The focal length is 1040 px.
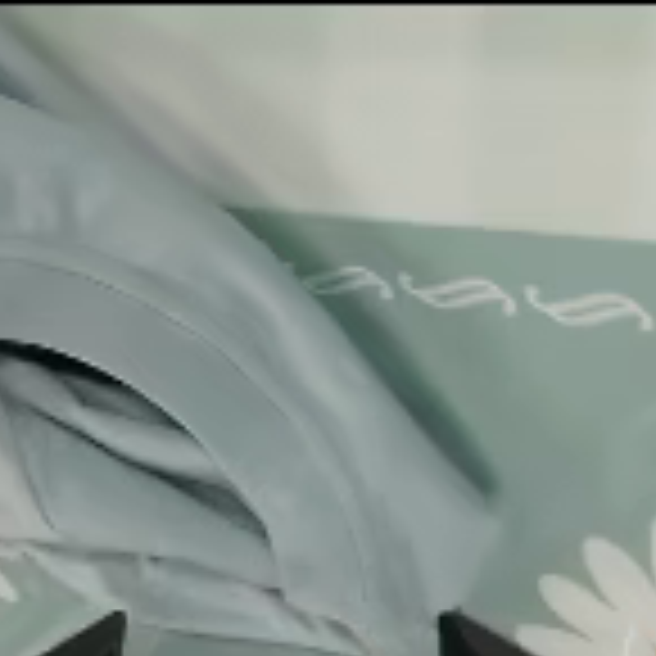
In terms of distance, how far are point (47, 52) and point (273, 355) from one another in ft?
0.373

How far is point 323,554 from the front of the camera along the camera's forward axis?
0.992ft

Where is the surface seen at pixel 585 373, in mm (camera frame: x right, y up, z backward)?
(69, -12, -284)

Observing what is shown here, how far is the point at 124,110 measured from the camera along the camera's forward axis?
31.1cm

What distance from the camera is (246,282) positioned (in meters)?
0.303

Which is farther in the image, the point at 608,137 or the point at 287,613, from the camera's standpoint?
the point at 287,613

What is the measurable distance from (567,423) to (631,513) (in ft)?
0.104

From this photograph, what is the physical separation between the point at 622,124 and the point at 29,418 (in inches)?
7.42

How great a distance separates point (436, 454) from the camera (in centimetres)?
30.2

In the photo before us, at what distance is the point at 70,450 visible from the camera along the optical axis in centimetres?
31.4

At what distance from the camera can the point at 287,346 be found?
29.5 centimetres

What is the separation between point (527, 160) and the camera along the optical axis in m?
0.271

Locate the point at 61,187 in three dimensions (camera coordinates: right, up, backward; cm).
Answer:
(-8.2, 4.3, -32.0)

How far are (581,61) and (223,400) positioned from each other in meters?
0.128

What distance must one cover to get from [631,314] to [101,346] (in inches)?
5.78

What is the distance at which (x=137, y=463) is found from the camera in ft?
1.036

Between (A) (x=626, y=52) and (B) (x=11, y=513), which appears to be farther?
(B) (x=11, y=513)

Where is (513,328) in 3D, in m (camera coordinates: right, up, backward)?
(0.050, 0.000, -0.288)

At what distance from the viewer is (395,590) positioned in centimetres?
31.6

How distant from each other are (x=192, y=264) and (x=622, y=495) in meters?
0.140
